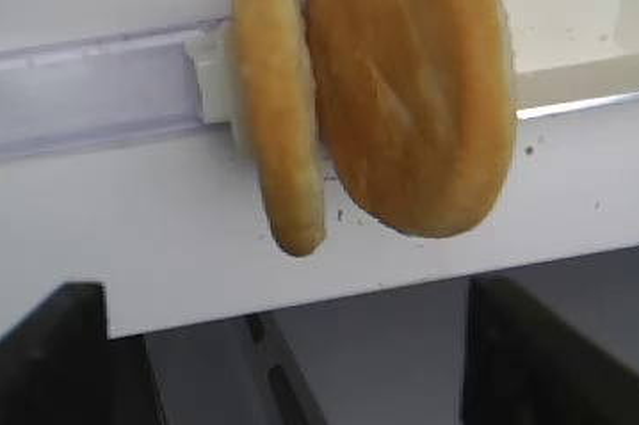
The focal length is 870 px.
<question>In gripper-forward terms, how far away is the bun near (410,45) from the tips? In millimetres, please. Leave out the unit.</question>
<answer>110</answer>
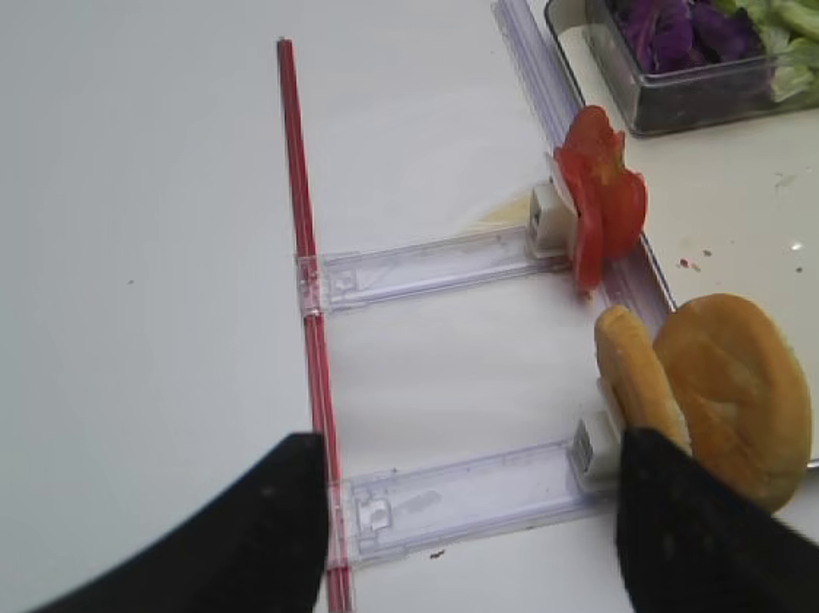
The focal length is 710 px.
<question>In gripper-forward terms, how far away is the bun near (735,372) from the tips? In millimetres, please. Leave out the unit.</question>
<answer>147</answer>
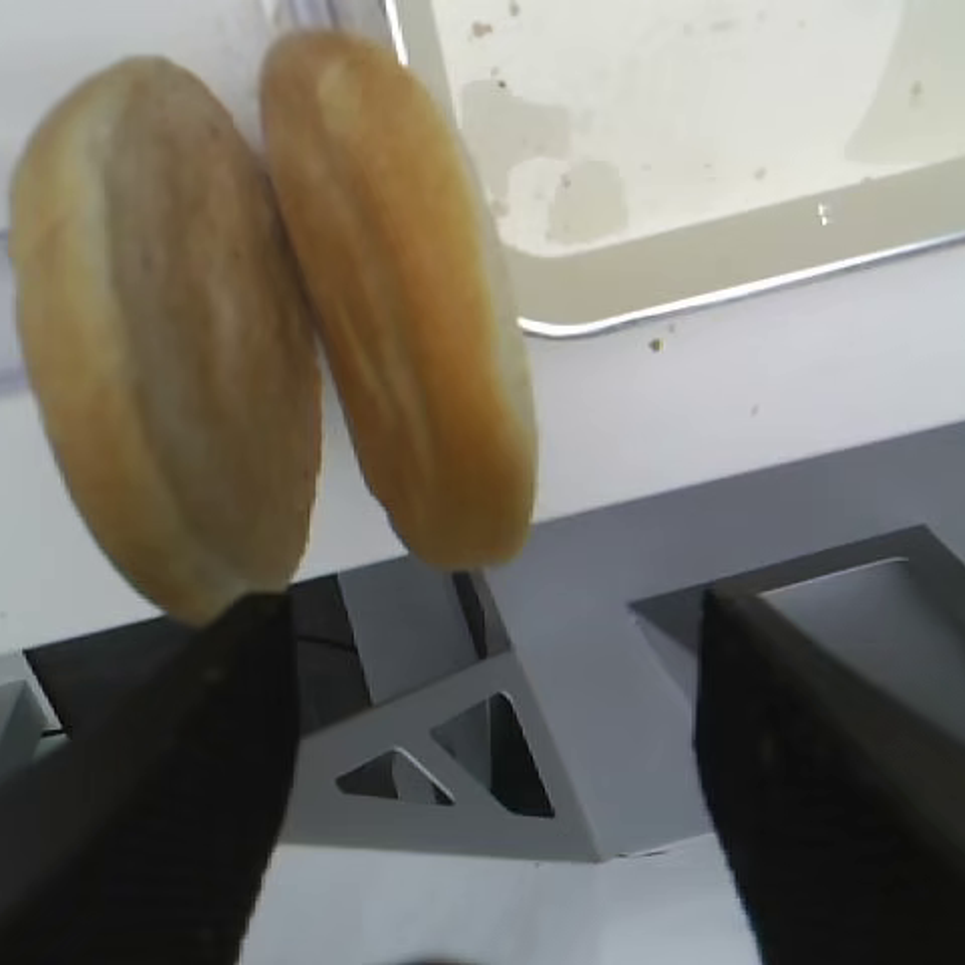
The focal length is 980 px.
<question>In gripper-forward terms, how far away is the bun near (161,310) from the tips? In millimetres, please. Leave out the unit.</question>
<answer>36</answer>
